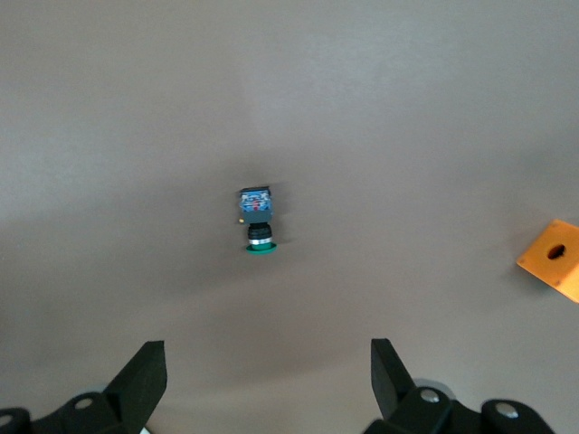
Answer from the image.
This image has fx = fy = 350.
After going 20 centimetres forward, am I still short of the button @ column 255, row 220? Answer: yes
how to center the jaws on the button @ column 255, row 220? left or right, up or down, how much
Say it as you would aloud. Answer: three centimetres left, three centimetres up
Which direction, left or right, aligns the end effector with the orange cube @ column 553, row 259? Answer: right
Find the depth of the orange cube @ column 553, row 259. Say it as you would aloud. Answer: forty-one centimetres
